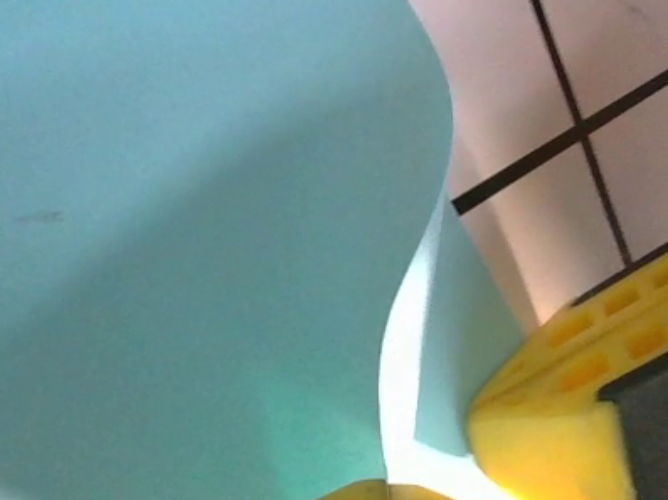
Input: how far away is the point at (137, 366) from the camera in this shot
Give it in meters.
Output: roughly 0.106 m
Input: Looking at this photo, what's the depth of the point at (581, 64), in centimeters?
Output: roughly 16.4 cm
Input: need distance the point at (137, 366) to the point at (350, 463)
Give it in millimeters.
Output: roughly 45 mm
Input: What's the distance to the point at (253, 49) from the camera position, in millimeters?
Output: roughly 119 mm
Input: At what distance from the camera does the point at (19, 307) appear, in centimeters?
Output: roughly 9.8 cm
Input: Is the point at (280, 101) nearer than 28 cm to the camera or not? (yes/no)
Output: yes
